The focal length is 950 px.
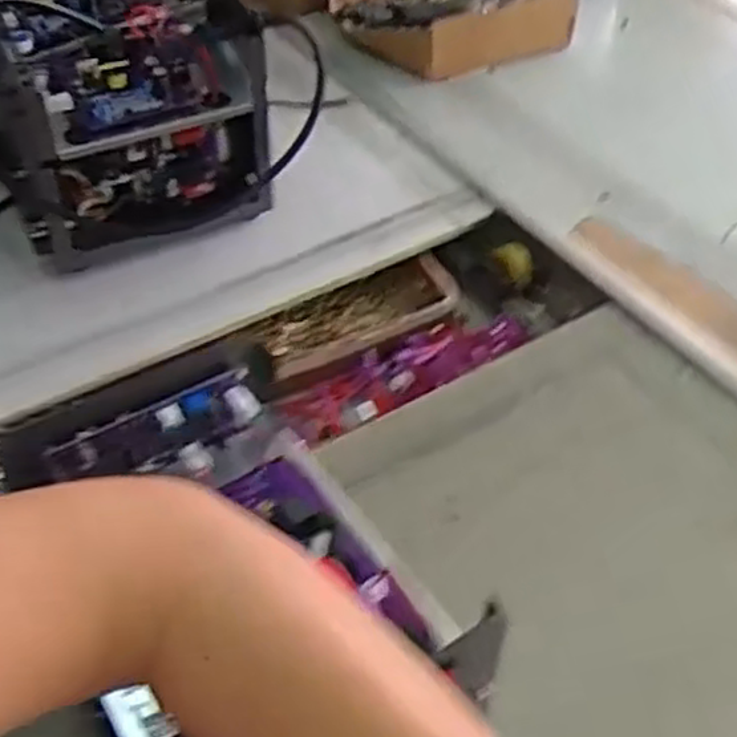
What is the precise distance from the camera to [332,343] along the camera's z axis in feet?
2.764

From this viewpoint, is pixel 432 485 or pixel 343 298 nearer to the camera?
pixel 432 485

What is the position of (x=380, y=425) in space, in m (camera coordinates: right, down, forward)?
(0.009, 0.043, 0.729)

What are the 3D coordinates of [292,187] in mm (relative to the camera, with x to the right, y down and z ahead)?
(-76, -181, 940)

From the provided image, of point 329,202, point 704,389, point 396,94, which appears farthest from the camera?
point 396,94

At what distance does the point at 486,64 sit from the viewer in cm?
113.3

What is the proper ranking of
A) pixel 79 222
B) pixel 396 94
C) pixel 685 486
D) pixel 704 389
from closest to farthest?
pixel 685 486, pixel 704 389, pixel 79 222, pixel 396 94

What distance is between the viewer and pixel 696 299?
2.558 ft

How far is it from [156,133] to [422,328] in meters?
0.289

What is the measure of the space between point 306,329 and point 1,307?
26.5 centimetres

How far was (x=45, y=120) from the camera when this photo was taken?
0.760 meters

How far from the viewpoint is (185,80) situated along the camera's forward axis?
806mm

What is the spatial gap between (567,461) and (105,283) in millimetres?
416

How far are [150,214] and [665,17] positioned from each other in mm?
834

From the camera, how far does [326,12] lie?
1.134 metres

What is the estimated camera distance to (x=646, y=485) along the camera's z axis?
677mm

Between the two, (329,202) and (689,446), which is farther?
(329,202)

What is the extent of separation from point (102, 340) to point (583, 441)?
0.395 metres

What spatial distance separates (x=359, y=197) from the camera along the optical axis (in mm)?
942

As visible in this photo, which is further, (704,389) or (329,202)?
(329,202)

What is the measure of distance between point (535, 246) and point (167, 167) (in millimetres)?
352

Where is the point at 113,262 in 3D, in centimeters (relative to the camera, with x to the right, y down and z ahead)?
(-22.5, -9.4, 82.7)

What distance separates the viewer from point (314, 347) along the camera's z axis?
845mm
